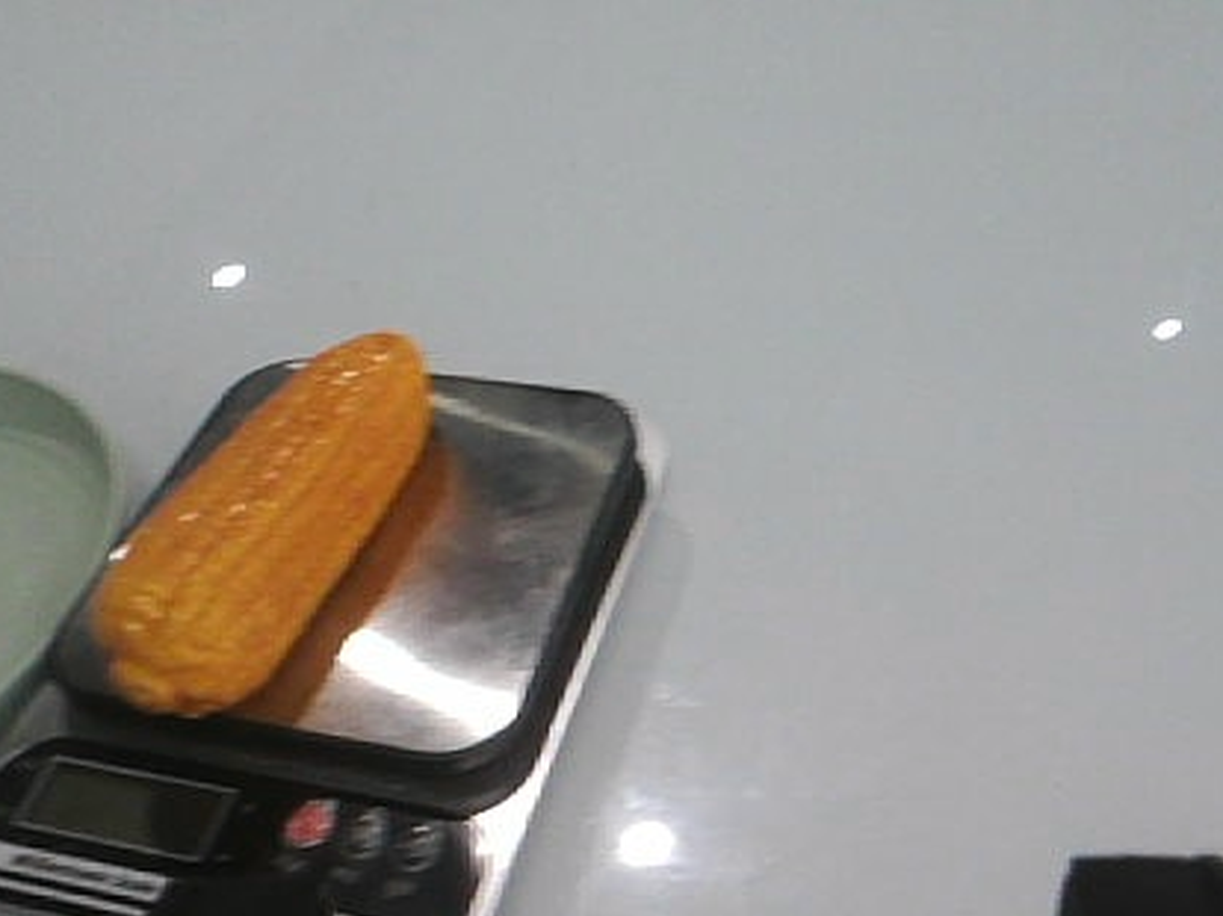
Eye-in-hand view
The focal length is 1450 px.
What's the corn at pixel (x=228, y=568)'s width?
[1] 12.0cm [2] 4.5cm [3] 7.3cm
[2]
